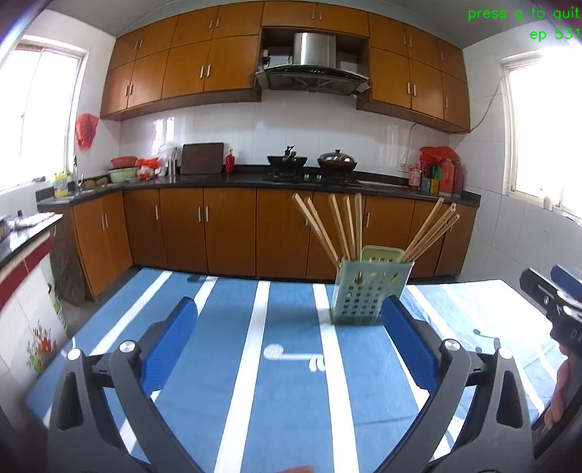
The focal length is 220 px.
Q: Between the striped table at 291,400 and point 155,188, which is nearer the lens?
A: striped table at 291,400
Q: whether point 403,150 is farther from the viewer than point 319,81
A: yes
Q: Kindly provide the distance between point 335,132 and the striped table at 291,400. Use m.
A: 1.98
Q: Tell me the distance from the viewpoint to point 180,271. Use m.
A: 1.64
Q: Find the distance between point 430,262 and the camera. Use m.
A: 1.61
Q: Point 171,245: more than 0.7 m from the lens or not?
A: yes
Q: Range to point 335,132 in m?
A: 1.80
